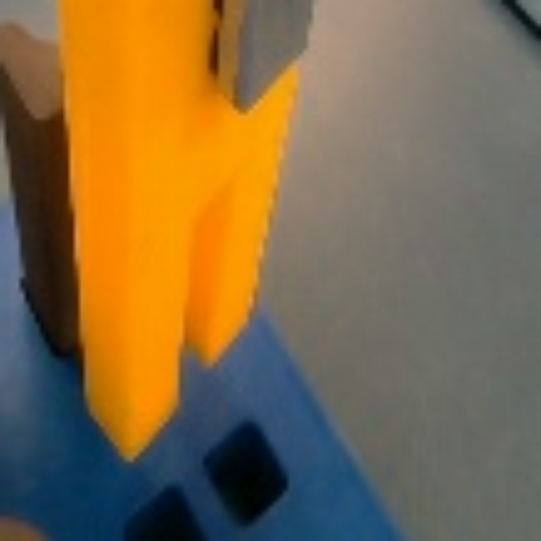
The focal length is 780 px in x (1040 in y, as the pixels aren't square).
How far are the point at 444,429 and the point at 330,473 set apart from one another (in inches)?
3.45

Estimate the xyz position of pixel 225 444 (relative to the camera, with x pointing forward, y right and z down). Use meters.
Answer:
(0.281, -0.016, 0.046)

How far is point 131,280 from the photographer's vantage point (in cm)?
16.7

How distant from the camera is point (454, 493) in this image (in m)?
0.338

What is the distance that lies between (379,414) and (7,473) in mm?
160

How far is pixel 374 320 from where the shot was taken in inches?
14.31

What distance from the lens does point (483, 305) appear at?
0.376m

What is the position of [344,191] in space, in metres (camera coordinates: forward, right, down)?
(0.390, 0.036, -0.030)

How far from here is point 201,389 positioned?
0.282 meters

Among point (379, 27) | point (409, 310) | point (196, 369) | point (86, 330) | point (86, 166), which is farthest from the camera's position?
point (379, 27)

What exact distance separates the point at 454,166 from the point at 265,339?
0.521 ft

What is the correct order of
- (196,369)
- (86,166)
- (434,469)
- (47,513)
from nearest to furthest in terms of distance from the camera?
(86,166), (47,513), (196,369), (434,469)

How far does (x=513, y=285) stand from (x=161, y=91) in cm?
28.0

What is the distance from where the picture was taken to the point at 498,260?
38.8cm

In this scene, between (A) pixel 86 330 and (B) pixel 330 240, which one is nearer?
(A) pixel 86 330

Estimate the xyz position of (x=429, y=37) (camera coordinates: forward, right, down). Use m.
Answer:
(0.441, 0.087, -0.098)

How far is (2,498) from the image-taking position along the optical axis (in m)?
0.255

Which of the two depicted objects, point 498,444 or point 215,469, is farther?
point 498,444

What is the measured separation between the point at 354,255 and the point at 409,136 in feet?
0.217

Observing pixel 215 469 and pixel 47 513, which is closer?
pixel 47 513

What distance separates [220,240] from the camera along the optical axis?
196mm

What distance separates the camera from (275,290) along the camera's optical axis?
361mm
